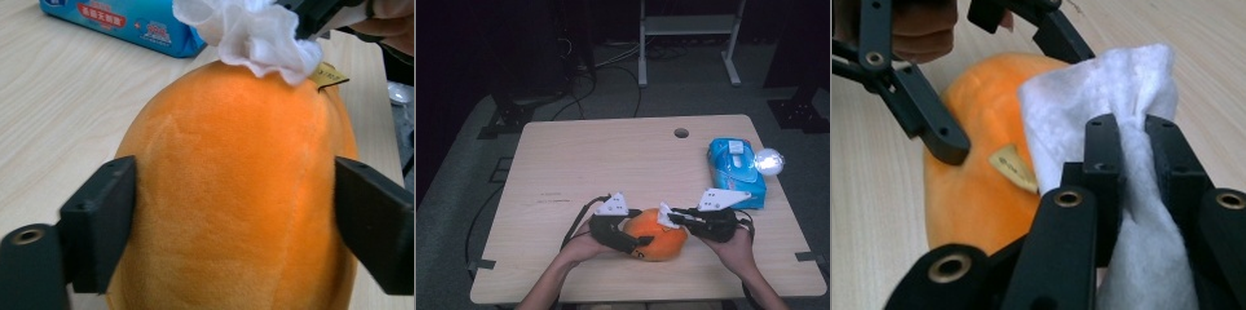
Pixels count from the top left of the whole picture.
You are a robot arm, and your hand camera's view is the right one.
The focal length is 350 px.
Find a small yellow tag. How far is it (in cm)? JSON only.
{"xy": [1012, 166], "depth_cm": 9.9}
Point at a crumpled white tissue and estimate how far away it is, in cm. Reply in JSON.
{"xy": [1107, 84], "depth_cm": 12.0}
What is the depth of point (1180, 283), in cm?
6.7
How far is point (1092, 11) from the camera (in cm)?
38.8
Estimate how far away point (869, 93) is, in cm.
29.2
